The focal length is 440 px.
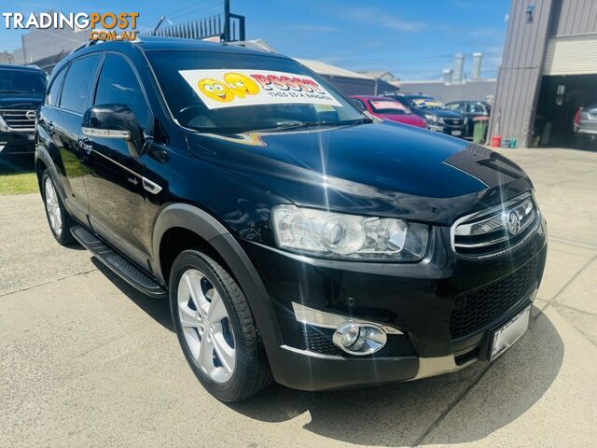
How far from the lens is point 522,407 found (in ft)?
7.15

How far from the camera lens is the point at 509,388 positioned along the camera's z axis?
7.59 feet

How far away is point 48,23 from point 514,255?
28.0 m

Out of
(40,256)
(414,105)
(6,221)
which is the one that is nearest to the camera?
(40,256)

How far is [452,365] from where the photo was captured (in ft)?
6.09

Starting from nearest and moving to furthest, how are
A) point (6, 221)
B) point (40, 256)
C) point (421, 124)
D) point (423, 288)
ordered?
1. point (423, 288)
2. point (40, 256)
3. point (6, 221)
4. point (421, 124)

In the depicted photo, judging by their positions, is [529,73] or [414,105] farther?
[414,105]

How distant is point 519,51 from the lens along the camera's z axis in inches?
513

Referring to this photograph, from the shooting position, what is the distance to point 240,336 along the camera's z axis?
1918 millimetres

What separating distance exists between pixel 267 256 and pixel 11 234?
13.9ft

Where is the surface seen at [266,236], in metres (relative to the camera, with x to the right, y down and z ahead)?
(-0.13, 0.05, 1.77)

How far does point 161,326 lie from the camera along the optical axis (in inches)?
115

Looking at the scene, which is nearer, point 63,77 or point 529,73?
point 63,77

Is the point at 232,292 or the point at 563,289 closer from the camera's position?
the point at 232,292

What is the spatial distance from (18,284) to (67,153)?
1127 millimetres

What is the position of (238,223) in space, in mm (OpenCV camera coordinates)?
(-254, -2, 1857)

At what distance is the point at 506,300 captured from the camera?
203 centimetres

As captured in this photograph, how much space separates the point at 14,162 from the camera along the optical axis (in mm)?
9773

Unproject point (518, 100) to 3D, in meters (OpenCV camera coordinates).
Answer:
(6.71, -3.78, 13.45)

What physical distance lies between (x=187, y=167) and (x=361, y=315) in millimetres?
1100

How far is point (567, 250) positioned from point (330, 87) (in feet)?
9.21

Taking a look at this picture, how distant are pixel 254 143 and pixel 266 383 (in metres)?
1.13

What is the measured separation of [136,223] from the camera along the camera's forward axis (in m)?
2.62
